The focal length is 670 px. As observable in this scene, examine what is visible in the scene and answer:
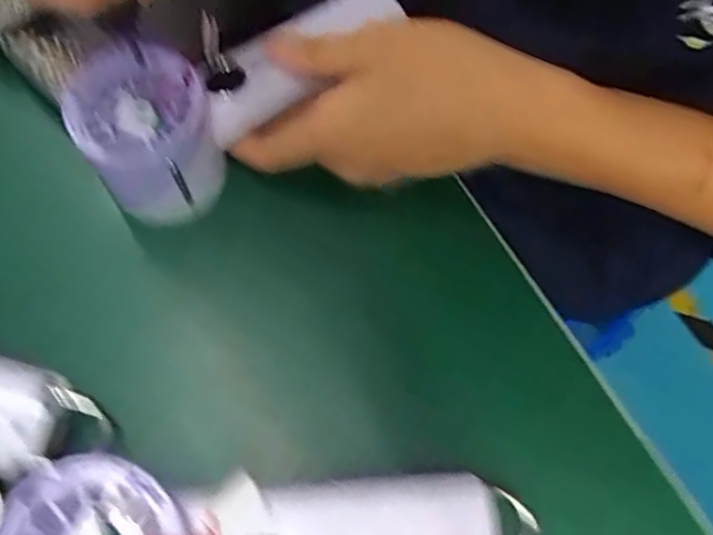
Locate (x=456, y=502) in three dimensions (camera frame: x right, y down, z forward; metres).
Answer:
(0.040, 0.093, 0.267)

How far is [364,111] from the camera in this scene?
296 mm

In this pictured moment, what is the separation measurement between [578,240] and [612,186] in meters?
0.126

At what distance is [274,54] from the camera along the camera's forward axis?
1.061 feet

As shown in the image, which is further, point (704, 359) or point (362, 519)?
point (704, 359)

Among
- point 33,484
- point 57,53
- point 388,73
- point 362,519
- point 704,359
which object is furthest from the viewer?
point 704,359

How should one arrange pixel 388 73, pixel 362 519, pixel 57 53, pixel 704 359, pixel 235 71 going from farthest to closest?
pixel 704 359 → pixel 57 53 → pixel 235 71 → pixel 388 73 → pixel 362 519

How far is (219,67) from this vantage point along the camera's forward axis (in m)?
0.333

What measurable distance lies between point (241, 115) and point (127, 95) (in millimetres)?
55

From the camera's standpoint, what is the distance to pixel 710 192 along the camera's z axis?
0.312 meters

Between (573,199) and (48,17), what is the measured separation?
33.9cm

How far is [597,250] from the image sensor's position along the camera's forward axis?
0.456 meters

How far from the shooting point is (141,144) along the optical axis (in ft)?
1.008

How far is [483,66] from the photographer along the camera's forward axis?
0.963ft

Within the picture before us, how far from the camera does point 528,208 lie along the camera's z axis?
43.6 centimetres

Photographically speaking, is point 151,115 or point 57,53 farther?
point 57,53

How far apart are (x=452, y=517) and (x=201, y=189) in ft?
0.631

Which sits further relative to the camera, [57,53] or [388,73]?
[57,53]

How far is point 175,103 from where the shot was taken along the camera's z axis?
314 millimetres

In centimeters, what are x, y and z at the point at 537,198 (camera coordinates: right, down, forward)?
(11.8, -4.5, 43.6)

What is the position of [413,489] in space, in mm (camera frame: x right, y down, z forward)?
(23, 89, 269)

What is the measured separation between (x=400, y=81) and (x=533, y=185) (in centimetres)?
17.0

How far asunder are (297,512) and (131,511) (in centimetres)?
6.0
